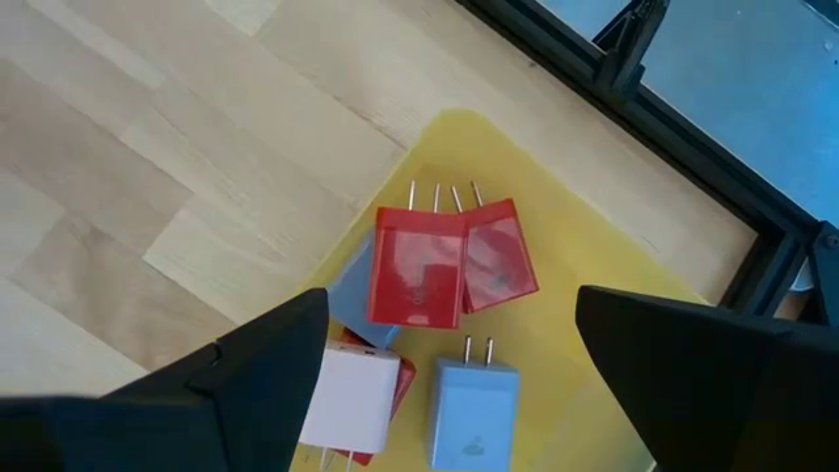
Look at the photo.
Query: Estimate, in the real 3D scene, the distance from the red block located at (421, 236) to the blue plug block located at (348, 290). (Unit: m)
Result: 0.05 m
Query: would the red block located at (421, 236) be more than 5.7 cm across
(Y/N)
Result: N
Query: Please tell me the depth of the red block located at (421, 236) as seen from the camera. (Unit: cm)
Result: 20 cm
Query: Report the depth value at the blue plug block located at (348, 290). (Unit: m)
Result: 0.22 m
